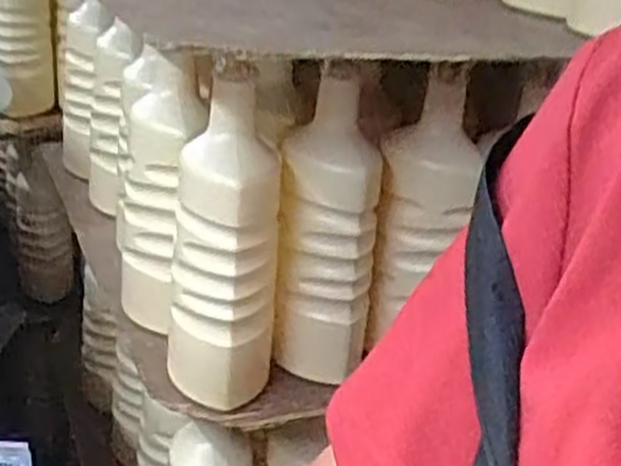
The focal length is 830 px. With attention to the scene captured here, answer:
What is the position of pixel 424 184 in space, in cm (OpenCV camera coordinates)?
(8.1, -3.4, 58.6)

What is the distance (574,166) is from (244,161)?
315 millimetres

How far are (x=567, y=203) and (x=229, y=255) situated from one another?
1.033 feet

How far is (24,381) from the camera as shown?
1092mm

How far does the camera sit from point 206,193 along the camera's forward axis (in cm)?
51.2

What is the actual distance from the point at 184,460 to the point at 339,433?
1.122 feet

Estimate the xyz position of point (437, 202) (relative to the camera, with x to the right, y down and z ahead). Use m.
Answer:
(0.091, -0.022, 0.595)

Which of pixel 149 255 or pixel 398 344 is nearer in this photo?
pixel 398 344

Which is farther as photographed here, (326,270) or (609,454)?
(326,270)

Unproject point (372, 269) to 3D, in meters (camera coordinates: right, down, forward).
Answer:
(0.045, 0.026, 0.602)

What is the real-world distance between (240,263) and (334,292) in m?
0.09

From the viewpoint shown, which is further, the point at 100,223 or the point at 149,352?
the point at 100,223

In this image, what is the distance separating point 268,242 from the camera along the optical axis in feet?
1.82

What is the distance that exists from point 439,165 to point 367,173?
0.05 meters

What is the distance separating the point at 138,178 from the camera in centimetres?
62.5

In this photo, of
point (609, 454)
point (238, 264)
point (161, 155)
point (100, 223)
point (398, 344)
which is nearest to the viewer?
point (609, 454)

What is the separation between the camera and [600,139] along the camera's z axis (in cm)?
24.1

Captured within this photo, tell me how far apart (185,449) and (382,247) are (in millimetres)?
230

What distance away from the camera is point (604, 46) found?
248mm

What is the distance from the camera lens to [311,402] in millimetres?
607

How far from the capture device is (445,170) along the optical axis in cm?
58.9

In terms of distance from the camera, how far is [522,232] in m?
0.26

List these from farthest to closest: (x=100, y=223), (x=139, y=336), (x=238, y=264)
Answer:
(x=100, y=223), (x=139, y=336), (x=238, y=264)
